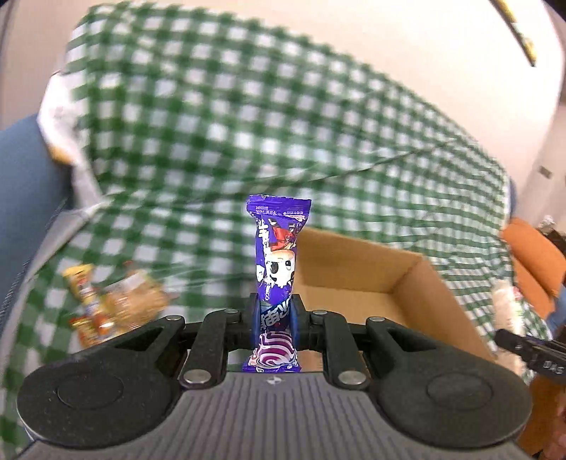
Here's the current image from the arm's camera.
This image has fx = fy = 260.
Query: How far does the camera sit from pixel (x=104, y=46)? I need it in meters.
Result: Approx. 0.304 meters.
Query: Give a pixel on a purple bar, and its distance along the optical axis in meters.
Result: (x=277, y=262), 0.144 meters
Query: Could you estimate how far the box at (x=417, y=282) is from the camera? I need it in meters.
Result: Approx. 0.421 meters.
